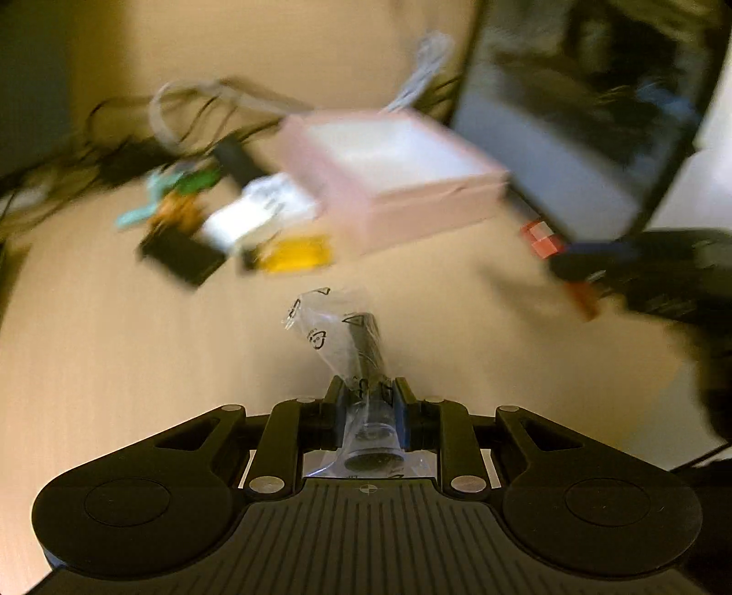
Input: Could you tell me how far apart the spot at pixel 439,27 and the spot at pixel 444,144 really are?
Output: approx. 22.0 centimeters
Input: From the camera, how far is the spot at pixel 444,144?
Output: approx. 42.1 centimeters
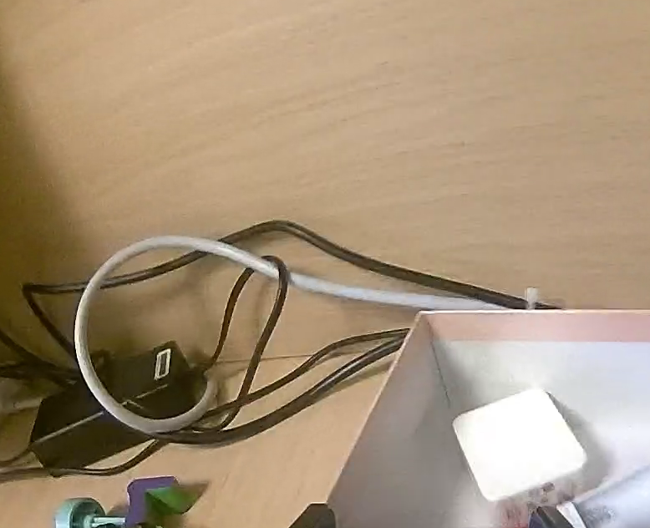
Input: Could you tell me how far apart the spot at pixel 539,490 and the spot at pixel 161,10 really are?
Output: approx. 30.7 centimeters
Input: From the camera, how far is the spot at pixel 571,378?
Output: approx. 29.0 centimeters
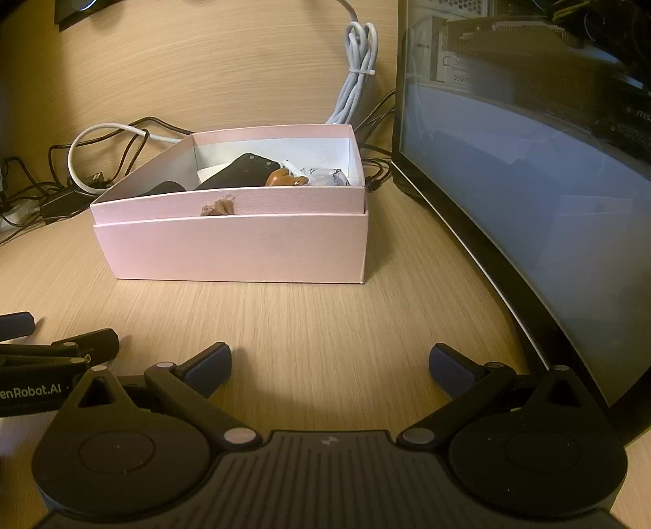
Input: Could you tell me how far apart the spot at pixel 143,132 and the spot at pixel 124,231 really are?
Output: approx. 26.8 centimeters
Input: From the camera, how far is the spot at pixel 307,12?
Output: approx. 29.5 centimeters
